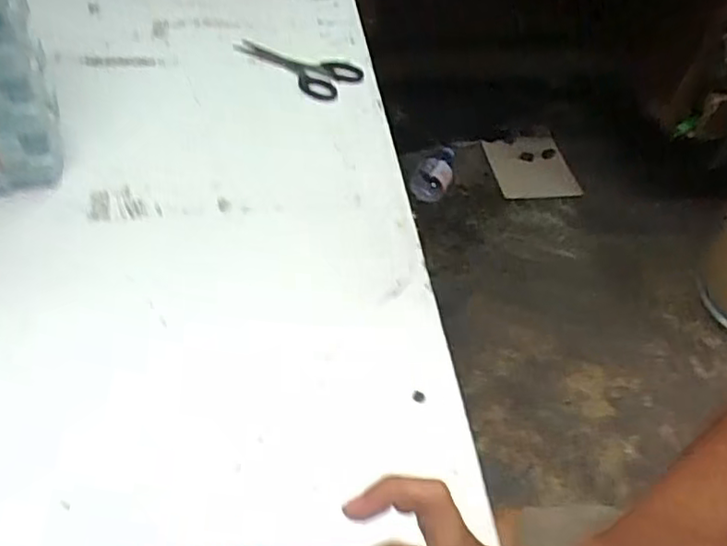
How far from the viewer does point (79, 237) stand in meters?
0.505

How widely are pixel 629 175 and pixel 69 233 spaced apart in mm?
1283

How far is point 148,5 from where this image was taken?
0.774 m

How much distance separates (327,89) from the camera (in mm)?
660

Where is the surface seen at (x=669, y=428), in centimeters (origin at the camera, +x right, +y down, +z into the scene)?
(55.7, 28.3, 116.4)

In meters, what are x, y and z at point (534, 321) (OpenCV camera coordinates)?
(0.352, 0.099, 1.313)

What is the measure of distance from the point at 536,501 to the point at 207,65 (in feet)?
2.739

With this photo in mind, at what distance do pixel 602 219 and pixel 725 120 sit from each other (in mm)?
324

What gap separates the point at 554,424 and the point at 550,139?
0.812 meters

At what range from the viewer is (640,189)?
1468 mm

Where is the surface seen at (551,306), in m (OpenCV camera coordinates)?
(0.399, 0.072, 1.359)

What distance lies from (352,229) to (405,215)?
46 millimetres

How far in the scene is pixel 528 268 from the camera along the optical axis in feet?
4.766

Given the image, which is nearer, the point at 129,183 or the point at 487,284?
the point at 129,183

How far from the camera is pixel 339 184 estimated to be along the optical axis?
557 mm

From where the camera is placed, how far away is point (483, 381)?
120.6 centimetres

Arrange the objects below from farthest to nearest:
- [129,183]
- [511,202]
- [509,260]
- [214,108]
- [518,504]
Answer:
[511,202] > [509,260] > [518,504] > [214,108] > [129,183]

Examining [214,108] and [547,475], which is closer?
[214,108]

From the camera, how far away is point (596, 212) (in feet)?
4.946

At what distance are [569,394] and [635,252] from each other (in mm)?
456

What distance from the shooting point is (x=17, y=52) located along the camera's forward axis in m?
0.484

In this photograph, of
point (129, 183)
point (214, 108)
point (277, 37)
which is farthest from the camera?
point (277, 37)

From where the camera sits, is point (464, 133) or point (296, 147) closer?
point (296, 147)
